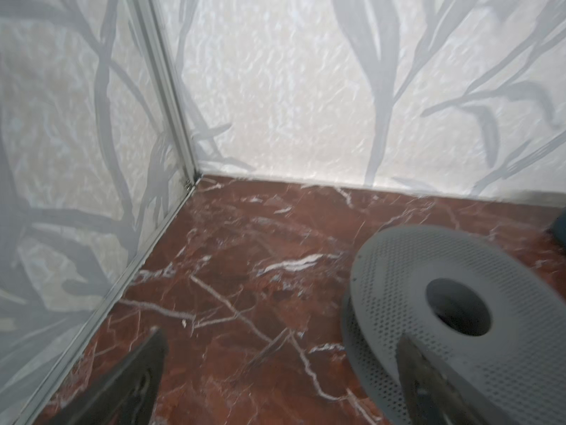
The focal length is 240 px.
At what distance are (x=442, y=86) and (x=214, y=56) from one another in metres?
0.38

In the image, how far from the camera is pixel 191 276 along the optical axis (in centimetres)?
32.8

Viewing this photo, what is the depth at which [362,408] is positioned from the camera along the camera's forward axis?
227mm

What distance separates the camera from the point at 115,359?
0.25m

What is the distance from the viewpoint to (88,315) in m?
0.33

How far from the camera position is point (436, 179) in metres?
0.48

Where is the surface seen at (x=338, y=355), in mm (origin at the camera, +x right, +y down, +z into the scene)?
(60, 144, 260)

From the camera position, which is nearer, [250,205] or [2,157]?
[2,157]

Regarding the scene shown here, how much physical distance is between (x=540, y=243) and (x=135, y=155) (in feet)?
2.15

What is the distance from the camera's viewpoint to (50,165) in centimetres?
27.1

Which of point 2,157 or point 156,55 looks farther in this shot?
point 156,55

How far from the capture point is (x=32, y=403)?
0.25 m

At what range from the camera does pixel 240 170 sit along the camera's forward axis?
21.05 inches

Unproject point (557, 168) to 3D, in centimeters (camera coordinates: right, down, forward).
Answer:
(48.9, -7.3, 43.2)

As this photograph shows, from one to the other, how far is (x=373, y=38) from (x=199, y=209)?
37.9 centimetres

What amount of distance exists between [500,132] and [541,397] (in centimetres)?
39.0

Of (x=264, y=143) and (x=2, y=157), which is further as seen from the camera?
(x=264, y=143)
